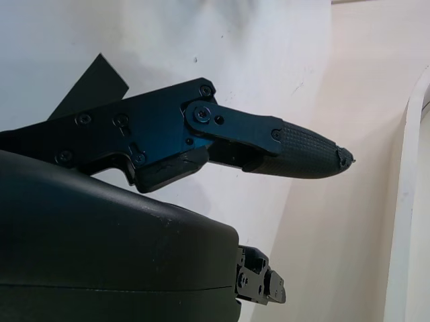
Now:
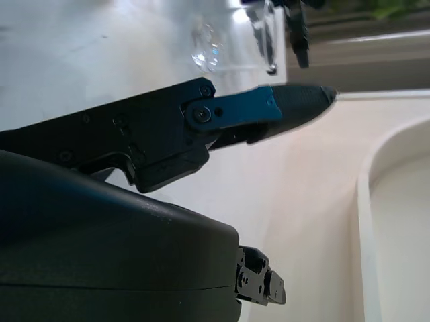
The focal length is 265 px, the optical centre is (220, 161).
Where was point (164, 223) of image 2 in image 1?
on the gripper
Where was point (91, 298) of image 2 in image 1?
on the gripper
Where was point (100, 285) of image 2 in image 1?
on the gripper
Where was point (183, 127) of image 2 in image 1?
moved
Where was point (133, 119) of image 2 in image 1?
on the gripper
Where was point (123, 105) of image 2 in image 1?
on the gripper
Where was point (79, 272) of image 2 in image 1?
on the gripper
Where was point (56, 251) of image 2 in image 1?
on the gripper
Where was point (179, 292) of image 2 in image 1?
on the gripper
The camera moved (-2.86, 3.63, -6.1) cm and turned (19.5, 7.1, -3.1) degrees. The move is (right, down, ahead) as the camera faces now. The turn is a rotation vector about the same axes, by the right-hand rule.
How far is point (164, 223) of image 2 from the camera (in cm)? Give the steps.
Same point in image 1: it moves with the camera, so can't triangulate
Depth ≈ 6.5 cm
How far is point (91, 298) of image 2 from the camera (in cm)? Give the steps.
Same point in image 1: it moves with the camera, so can't triangulate
Depth ≈ 5.3 cm
